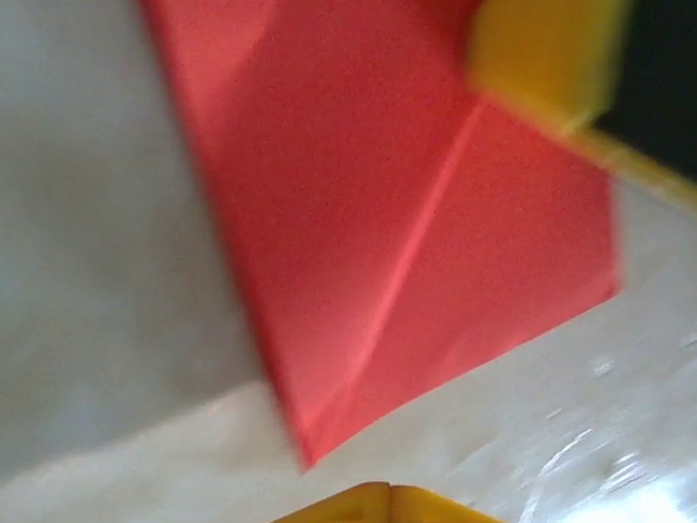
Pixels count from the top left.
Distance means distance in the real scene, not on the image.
Input: Quick check: how far is the point at (x=257, y=36) from the point at (x=115, y=278)? A rough figure will do.
Output: approx. 5cm
Input: What's the distance to the point at (x=115, y=278) from the camera position? A rough figure will do.
Output: approx. 10cm
Input: Tell me how far into the scene the point at (x=257, y=36) sits, measured from the camera. A rough figure will do.
Output: approx. 10cm
Input: Please verify whether the lens is less than 5cm from the point at (x=57, y=140). True or false?
Output: false
Input: Tell me the distance between the point at (x=323, y=193) and the point at (x=75, y=370). A rough figure will do.
Output: approx. 5cm
Input: What's the z-distance of the point at (x=75, y=370) from the camera? A rough figure will do.
Output: approx. 10cm
Input: Give the depth of the point at (x=18, y=287) relative to the camera. A rough figure will do.
Output: approx. 10cm
